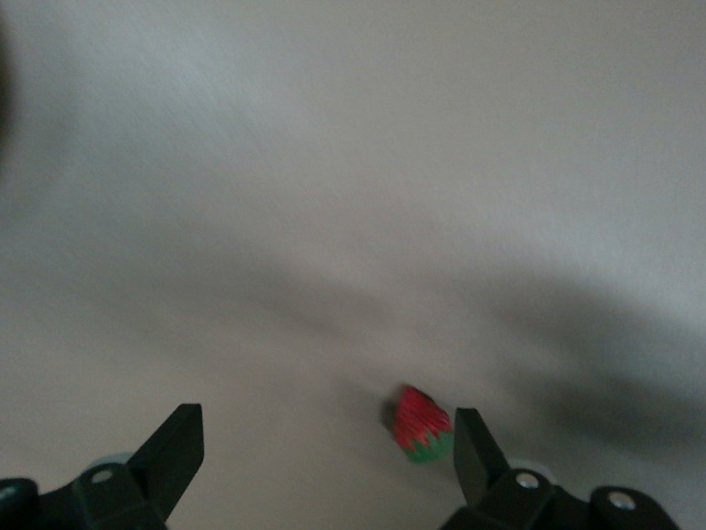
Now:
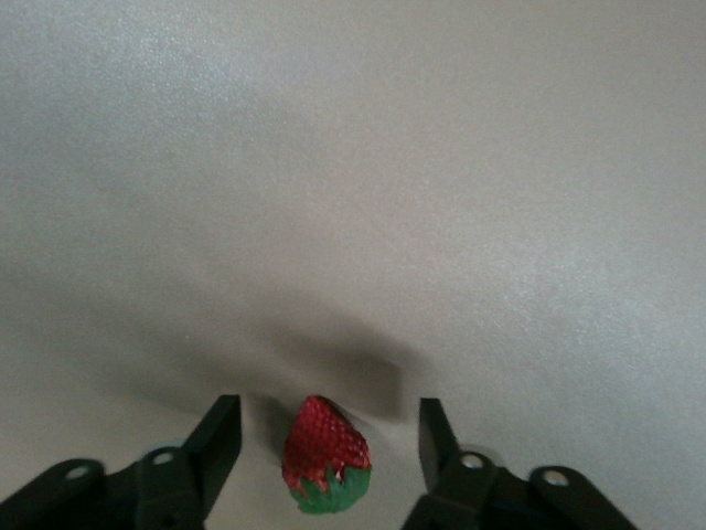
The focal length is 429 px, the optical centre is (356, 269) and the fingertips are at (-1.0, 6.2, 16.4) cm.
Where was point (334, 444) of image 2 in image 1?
[429, 417]
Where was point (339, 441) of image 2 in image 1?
[431, 414]
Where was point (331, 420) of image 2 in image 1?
[424, 402]
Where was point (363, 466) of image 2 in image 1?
[449, 430]
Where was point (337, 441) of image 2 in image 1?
[430, 415]
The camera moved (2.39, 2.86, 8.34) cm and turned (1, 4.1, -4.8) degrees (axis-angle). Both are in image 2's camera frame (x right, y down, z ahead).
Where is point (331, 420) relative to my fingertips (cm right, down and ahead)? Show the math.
Same point in image 1: (424, 402)
Lens distortion: small
With the camera's turn undone = (424, 402) rotated by (-1, -4.1, 4.8) degrees = (382, 413)
Parallax in x = 382 - 331 = 51 px
Pixels from centre = 382 - 356 = 26 px
Depth = (focal length · move right - pixels from centre · move ahead) / parallax = (429 · 2.39 - 26 · 8.34) / 51 = (1025.31 - 216.84) / 51 = 808.47 / 51 = 15.9 cm
Right of the camera = (x - centre x) · depth / focal length = (331 - 356) · 15.9 / 429 = -0.9 cm
Down from the camera = (y - centre y) · depth / focal length = (420 - 269) · 15.9 / 429 = 5.6 cm
Offset = (right, down, depth) - fingertips = (-0.9, 5.6, 15.9) - (-1.0, 6.2, 16.4) = (0.1, -0.6, -0.5) cm
Is that point where the fingertips would close? yes
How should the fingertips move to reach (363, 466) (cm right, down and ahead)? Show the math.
Same point in image 1: (449, 430)
Lens distortion: small
With the camera's turn undone = (449, 430) rotated by (-1, -4.1, 4.8) degrees = (404, 443)
Parallax in x = 404 - 363 = 41 px
Pixels from centre = 404 - 356 = 48 px
Depth = (focal length · move right - pixels from centre · move ahead) / parallax = (429 · 2.39 - 48 · 8.34) / 41 = (1025.31 - 400.32) / 41 = 624.99 / 41 = 15.2 cm
Right of the camera = (x - centre x) · depth / focal length = (363 - 356) · 15.2 / 429 = 0.2 cm
Down from the camera = (y - centre y) · depth / focal length = (466 - 269) · 15.2 / 429 = 7.0 cm
Offset = (right, down, depth) - fingertips = (0.2, 7.0, 15.2) - (-1.0, 6.2, 16.4) = (1.2, 0.8, -1.2) cm
Is that point where the fingertips would close? yes
